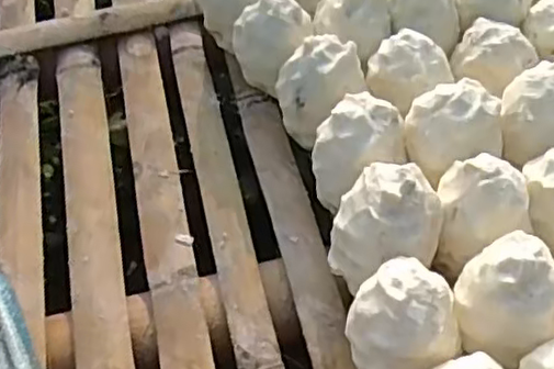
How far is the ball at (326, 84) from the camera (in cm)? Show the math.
Opposite edges: (355, 43), (282, 121)
Physical span: about 10.2 cm
Span in the image = sqrt((355 - 282)^2 + (121 - 43)^2) = 107 px
Focal length: about 700 px
Distance = focal length * physical span / span in the image = 700 * 10.2 / 107 = 66.7 cm
